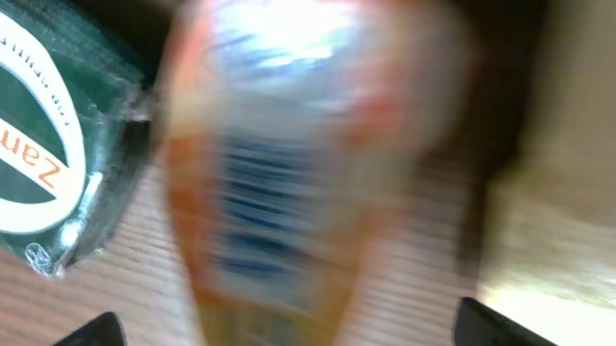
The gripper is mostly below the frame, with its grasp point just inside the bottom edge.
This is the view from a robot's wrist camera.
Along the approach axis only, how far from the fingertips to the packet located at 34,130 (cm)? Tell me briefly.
1.2 cm in the pointing direction.
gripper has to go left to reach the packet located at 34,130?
Yep
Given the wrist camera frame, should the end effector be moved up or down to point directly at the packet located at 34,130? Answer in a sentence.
It's up.
